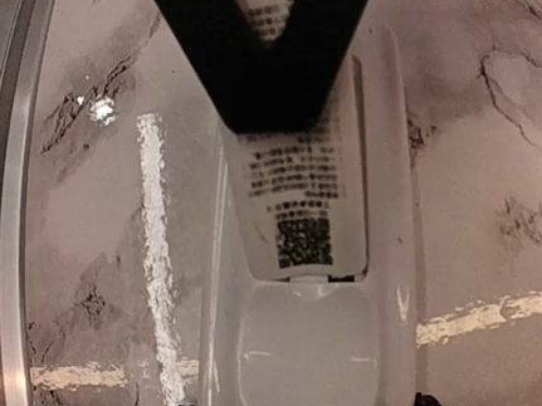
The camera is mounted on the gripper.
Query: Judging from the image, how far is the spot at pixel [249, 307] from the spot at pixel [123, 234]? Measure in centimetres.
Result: 4.9 cm
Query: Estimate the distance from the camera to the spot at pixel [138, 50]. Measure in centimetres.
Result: 13.8 cm
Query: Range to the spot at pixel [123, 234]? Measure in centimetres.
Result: 11.7 cm
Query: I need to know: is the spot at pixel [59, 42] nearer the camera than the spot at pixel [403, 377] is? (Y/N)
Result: N
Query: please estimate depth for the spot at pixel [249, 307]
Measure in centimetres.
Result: 8.8 cm
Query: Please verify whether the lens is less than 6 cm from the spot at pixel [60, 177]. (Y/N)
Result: N
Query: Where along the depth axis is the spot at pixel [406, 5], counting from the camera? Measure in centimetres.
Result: 13.7 cm
